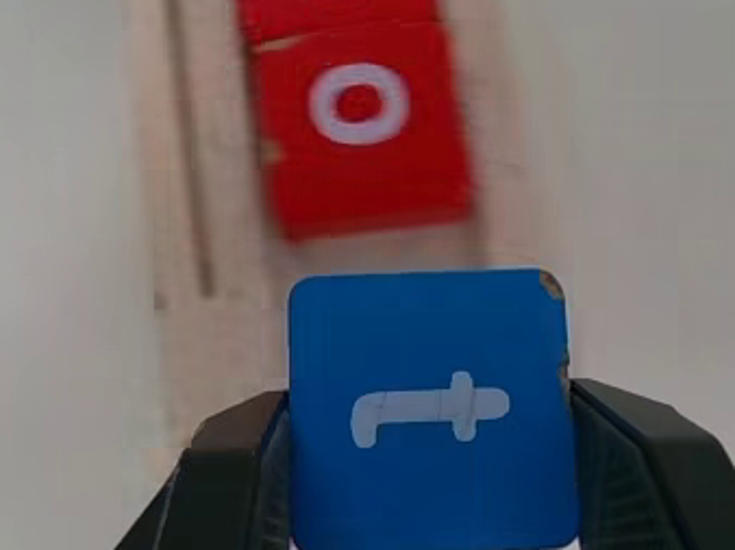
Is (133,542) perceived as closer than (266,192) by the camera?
Yes

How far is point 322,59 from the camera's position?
0.438ft

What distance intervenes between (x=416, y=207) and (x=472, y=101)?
0.075 feet

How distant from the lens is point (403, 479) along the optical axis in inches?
3.54

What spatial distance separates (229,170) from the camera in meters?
0.135

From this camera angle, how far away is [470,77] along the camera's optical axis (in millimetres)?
140

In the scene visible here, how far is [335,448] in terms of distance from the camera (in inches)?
3.57

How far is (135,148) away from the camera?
0.465 ft

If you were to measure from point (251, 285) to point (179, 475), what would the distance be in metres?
0.058

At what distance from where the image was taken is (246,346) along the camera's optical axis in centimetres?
13.0

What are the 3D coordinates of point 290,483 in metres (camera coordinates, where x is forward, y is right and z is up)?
(0.090, -0.008, -0.022)

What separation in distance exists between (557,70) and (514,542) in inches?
3.26

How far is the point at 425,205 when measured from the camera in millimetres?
129

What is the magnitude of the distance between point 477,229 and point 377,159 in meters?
0.019

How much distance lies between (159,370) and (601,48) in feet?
0.293

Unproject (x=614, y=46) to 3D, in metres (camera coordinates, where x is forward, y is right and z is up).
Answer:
(0.146, 0.041, 0.038)

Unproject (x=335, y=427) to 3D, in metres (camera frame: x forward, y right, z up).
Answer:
(0.091, -0.003, -0.016)

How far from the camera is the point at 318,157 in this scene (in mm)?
130

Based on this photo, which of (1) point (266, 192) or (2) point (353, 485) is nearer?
(2) point (353, 485)
